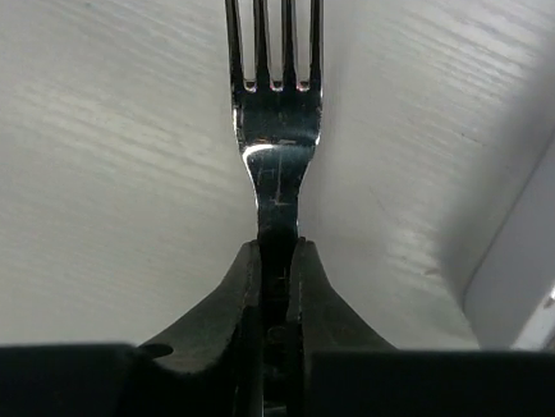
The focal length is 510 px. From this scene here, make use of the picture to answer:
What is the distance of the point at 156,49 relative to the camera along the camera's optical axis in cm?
13.8

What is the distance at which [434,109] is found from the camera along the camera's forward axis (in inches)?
5.42

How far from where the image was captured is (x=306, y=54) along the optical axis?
134 mm

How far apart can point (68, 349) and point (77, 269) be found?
0.450 ft

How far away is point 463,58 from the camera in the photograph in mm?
132

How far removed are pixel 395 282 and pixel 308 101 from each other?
6.4 centimetres

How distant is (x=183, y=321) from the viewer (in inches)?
3.55

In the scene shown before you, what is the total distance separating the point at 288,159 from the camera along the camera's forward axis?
131 millimetres

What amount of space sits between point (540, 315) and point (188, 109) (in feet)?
0.354

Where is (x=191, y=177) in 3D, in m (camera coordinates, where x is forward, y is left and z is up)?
(0.150, 0.025, 0.009)

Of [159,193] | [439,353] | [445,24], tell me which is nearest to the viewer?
[439,353]

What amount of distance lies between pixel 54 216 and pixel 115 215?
0.019 meters

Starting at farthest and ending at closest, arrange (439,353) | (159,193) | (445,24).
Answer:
(159,193) → (445,24) → (439,353)

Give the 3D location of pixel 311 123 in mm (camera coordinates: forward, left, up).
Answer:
(130, -9, 22)

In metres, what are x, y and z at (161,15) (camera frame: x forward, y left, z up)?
(0.134, 0.031, 0.052)

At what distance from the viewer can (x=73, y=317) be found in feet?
0.557

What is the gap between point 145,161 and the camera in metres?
0.149

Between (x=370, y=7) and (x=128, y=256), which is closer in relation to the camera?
(x=370, y=7)

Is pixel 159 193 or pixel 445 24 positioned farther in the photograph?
pixel 159 193

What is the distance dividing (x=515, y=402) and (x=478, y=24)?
121 millimetres

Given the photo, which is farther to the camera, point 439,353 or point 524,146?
point 524,146

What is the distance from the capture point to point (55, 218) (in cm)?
15.7

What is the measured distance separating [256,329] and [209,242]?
0.073 meters
